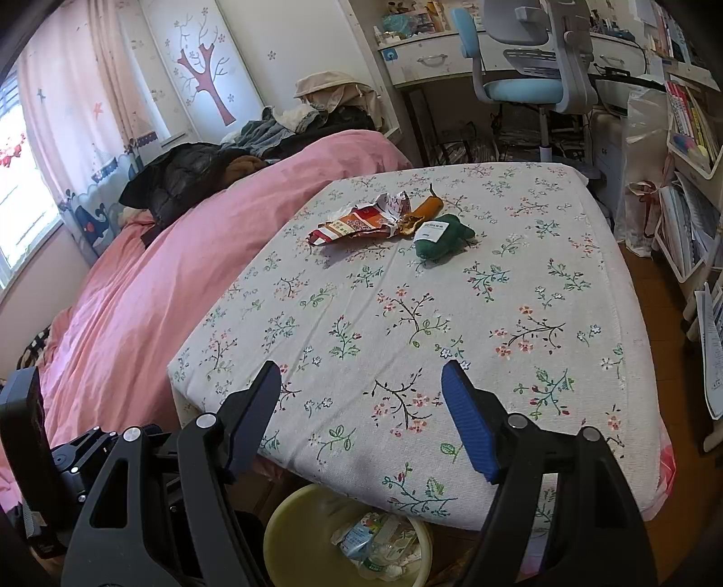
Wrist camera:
<question>Find a blue office chair and give the pixel. Write "NOT_FOUND" for anything that's not in the picture.</question>
<answer>(532, 90)</answer>
<question>Find the distance between the spot at pixel (151, 156) and the camera. A rough figure will do. Reply in plain English.</question>
<answer>Its depth is about 105 centimetres.</answer>
